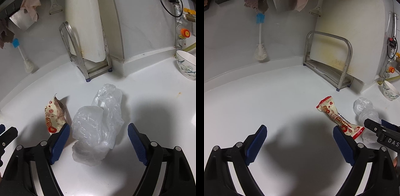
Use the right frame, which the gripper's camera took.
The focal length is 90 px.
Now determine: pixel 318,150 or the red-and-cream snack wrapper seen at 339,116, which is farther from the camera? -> Looks like the red-and-cream snack wrapper seen at 339,116.
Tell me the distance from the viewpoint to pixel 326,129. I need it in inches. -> Estimated at 7.3in.
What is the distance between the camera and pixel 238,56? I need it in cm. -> That's 24.9cm.
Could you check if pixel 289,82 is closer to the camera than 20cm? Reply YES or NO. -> NO
